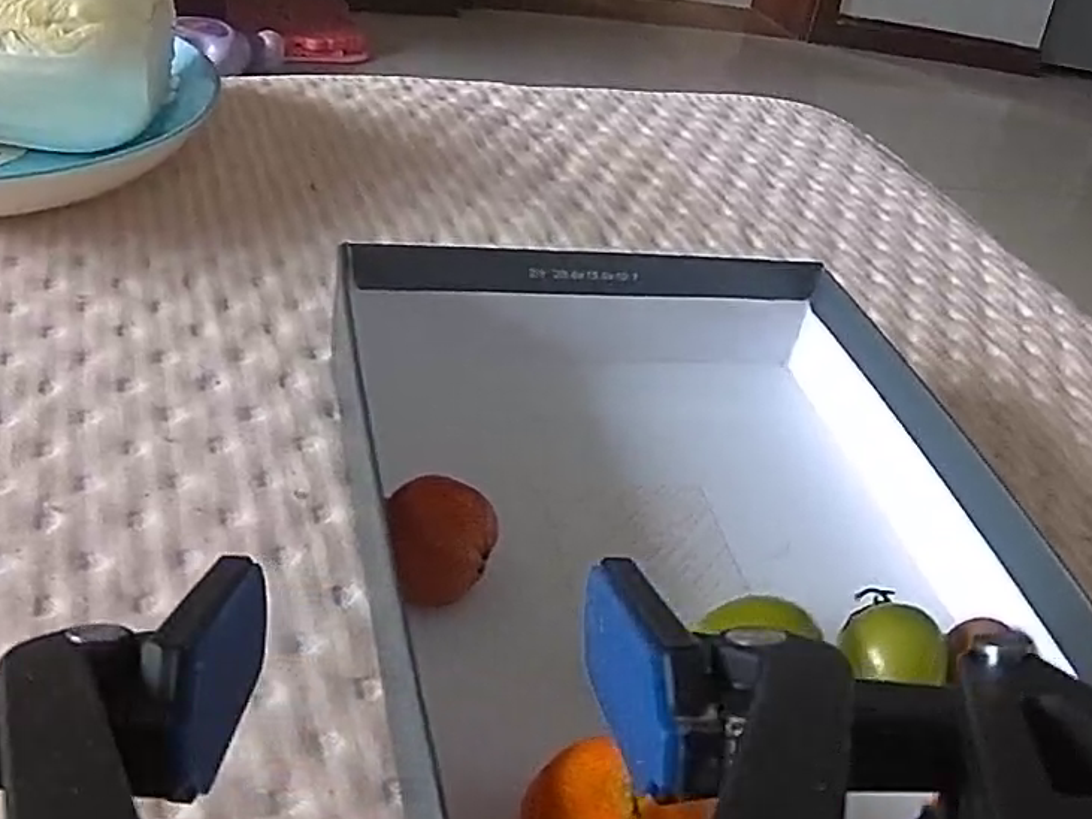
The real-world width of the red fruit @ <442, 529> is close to 2.6 cm.
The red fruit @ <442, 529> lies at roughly 26.2 cm from the camera.
